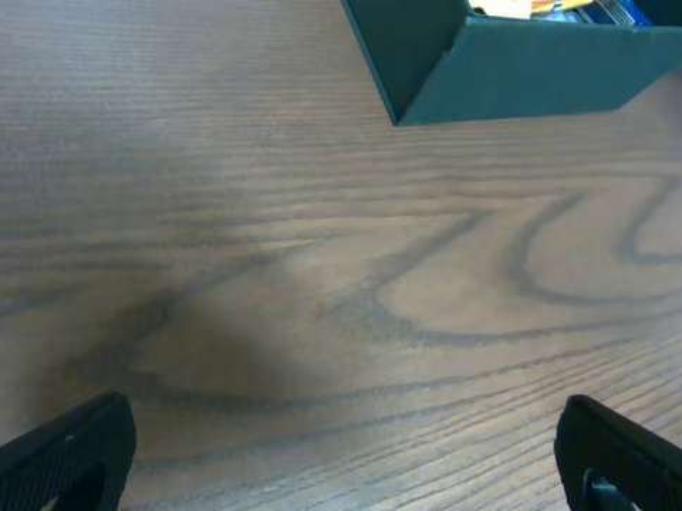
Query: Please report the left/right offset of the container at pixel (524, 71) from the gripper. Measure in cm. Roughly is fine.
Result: Looks like 11 centimetres right.
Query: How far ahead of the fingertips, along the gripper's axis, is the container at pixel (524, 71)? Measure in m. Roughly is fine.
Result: That'd be 0.21 metres.
